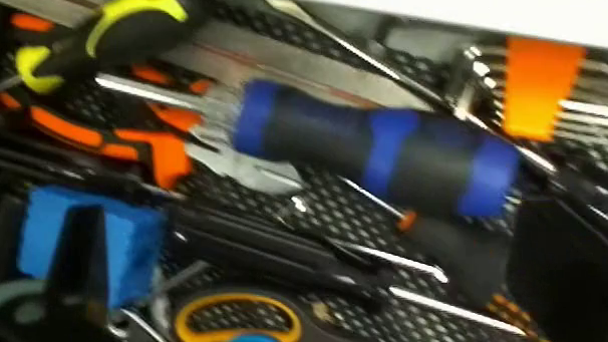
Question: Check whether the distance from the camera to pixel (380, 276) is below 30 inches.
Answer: yes

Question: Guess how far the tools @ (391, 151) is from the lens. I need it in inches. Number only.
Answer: 12.5

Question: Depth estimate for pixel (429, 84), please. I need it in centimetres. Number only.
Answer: 34.1

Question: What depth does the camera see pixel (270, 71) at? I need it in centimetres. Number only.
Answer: 34.9

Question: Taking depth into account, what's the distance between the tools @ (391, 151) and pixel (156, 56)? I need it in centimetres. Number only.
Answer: 12.2

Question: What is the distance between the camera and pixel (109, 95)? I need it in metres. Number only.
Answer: 0.366

